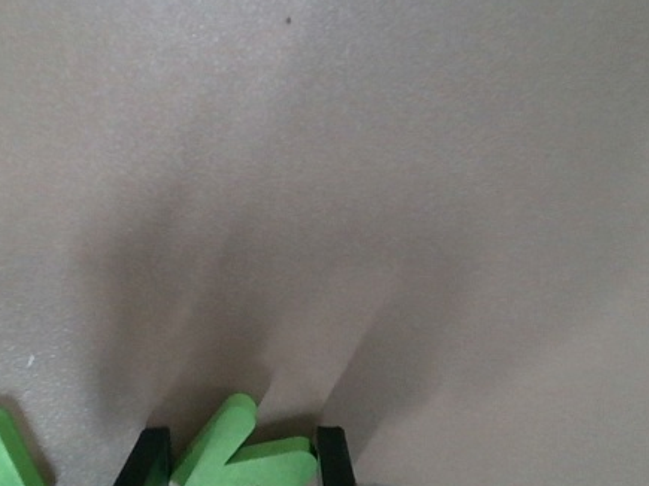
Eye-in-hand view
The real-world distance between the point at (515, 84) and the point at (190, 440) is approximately 127 millimetres.
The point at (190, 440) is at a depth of 154 millimetres.
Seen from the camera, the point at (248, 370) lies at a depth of 153 millimetres.
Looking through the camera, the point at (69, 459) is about 150 millimetres away.
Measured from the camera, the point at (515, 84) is 150 millimetres away.
